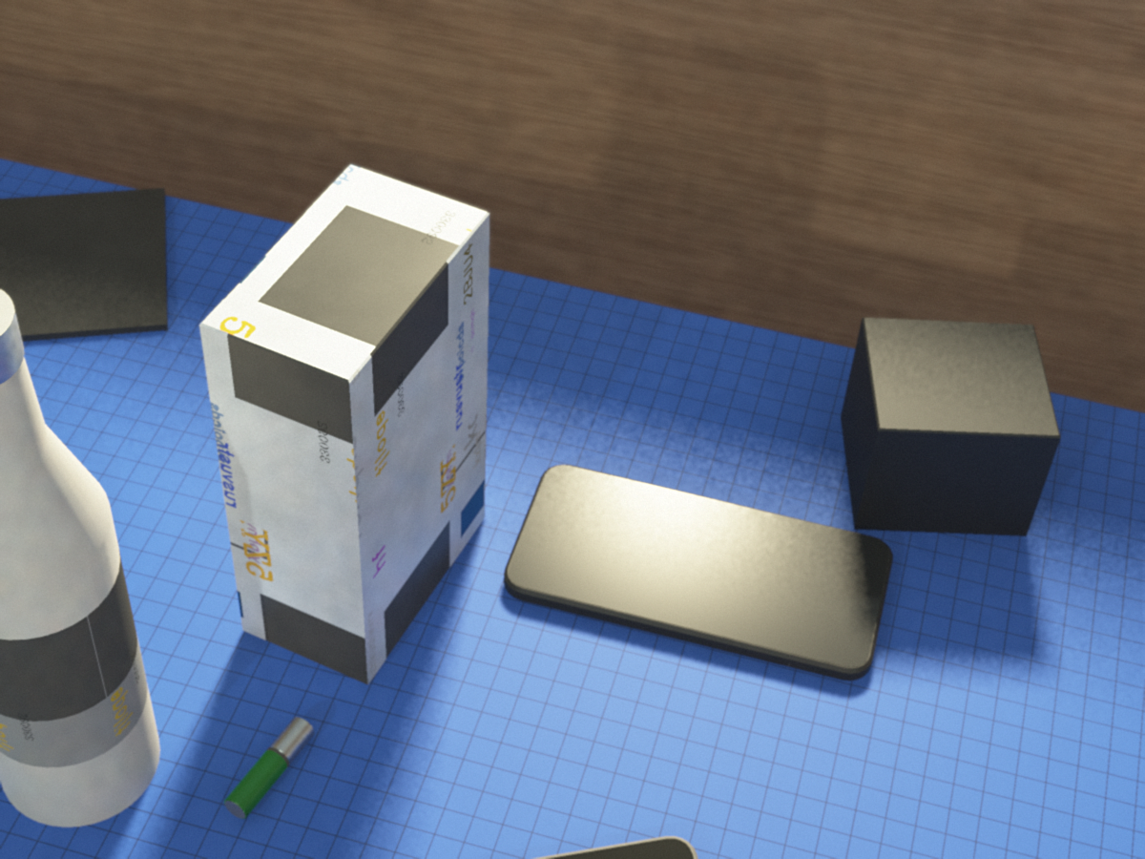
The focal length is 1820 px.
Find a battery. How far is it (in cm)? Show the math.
Position in the image: (269, 767)
Edge pixels: (232, 812), (308, 721)
Size in pixels = sqrt((308 - 232)**2 + (812 - 721)**2) = 119 px
True size ~ 4.6 cm
Distance from the camera = focal length * true size / size in pixels = 1820 * 4.6 / 119 = 70.4 cm
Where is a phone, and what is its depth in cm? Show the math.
Position in the image: (702, 571)
Edge pixels: (521, 526), (881, 614)
Size in pixels = sqrt((881 - 521)**2 + (614 - 526)**2) = 371 px
True size ~ 15.6 cm
Distance from the camera = focal length * true size / size in pixels = 1820 * 15.6 / 371 = 76.5 cm
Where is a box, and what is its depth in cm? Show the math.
Position in the image: (947, 427)
Edge pixels: (946, 533), (954, 322)
Size in pixels = sqrt((954 - 946)**2 + (533 - 322)**2) = 211 px
True size ~ 9.2 cm
Distance from the camera = focal length * true size / size in pixels = 1820 * 9.2 / 211 = 79.4 cm
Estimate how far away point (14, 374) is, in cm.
54.0
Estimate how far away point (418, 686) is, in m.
0.73
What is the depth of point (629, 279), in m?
1.13
